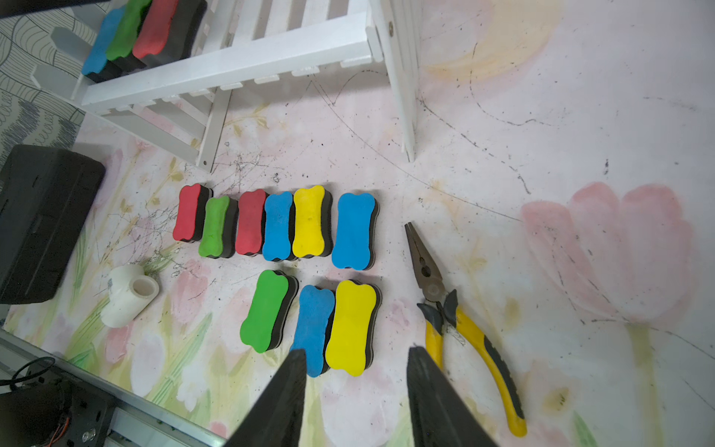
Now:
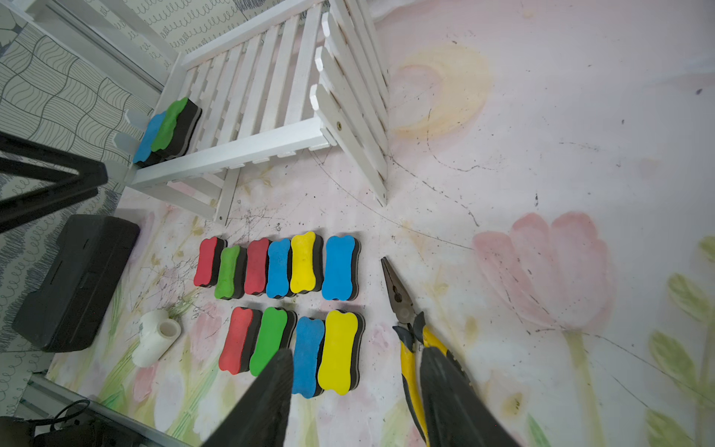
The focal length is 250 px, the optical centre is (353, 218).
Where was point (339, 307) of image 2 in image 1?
[350, 277]
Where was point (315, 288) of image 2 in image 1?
[323, 253]
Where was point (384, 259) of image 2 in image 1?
[409, 225]
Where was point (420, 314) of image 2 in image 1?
[452, 292]
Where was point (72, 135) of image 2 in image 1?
[8, 42]
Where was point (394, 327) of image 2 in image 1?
[420, 305]
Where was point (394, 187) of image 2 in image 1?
[424, 139]
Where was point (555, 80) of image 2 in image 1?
[646, 16]
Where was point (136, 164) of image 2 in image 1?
[88, 77]
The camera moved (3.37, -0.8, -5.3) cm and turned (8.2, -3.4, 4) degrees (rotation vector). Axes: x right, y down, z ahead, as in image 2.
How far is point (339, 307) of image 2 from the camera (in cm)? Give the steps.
Match in image 1: (350, 277)
Lens distortion: small
Corrected for the turn = (350, 277) rotated by (-8.2, 3.4, -4) degrees = (371, 316)
Disparity in x = 371 - 339 = 32 px
Pixels from centre = 371 - 353 = 18 px
Depth = (focal length * move right - pixels from centre * move ahead) / disparity = (250 * 3.37 - 18 * (-5.3)) / 32 = (842.5 - (-95.4)) / 32 = 937.9 / 32 = 29.3 cm
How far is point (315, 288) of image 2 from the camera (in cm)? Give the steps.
Match in image 1: (323, 253)
Lens distortion: small
Corrected for the turn = (323, 253) rotated by (-8.2, 3.4, -4) degrees = (341, 292)
Disparity in x = 341 - 315 = 26 px
Pixels from centre = 341 - 353 = -12 px
Depth = (focal length * move right - pixels from centre * move ahead) / disparity = (250 * 3.37 - (-12) * (-5.3)) / 26 = (842.5 - 63.6) / 26 = 778.9 / 26 = 30.0 cm
